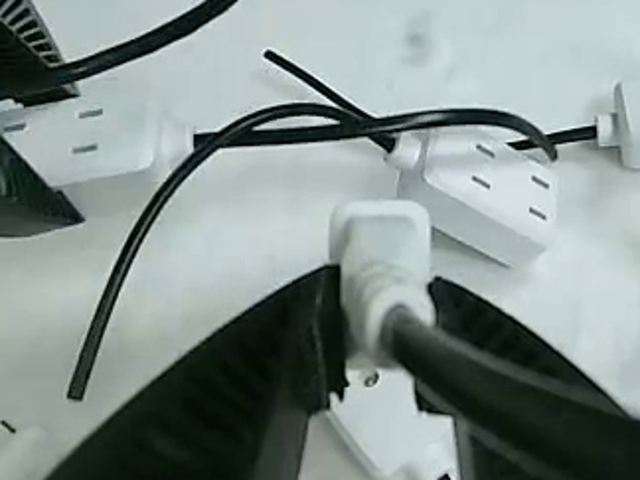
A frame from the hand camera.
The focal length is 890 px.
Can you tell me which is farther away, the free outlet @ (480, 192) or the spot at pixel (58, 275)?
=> the spot at pixel (58, 275)
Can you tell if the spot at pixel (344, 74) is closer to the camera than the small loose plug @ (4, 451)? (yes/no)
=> no
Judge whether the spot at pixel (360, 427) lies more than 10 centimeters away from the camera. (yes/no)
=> yes
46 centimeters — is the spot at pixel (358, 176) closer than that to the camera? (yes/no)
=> yes
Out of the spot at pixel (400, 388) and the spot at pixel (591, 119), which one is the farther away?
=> the spot at pixel (591, 119)
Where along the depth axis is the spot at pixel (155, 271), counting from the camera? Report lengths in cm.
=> 31.2 centimeters
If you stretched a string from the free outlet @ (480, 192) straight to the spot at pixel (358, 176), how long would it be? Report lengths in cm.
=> 5.5 centimeters
